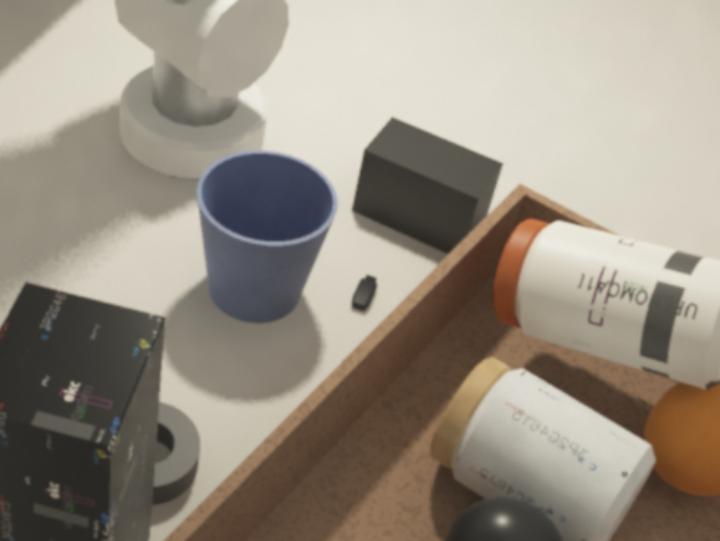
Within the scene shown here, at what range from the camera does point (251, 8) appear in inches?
32.67

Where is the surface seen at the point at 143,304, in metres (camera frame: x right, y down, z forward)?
(-0.147, 0.023, 0.812)

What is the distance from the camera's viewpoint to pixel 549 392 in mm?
712

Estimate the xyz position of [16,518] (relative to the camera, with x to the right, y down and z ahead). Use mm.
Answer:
(-158, 115, 552)

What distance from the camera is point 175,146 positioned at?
2.903 feet

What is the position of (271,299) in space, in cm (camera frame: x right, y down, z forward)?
(-5.8, 1.9, 79.7)

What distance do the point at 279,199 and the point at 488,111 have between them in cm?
27.1

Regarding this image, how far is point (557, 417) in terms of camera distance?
27.42 inches

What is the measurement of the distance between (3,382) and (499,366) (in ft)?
1.039

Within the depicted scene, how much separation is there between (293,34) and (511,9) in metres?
0.220

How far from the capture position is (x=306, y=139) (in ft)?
3.168

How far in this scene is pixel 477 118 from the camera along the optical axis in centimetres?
102.0

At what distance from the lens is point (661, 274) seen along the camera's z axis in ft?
2.358

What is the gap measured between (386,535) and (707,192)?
0.441 metres

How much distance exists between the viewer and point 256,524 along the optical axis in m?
0.697

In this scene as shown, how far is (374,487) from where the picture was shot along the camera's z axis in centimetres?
73.6

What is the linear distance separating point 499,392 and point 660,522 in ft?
0.453
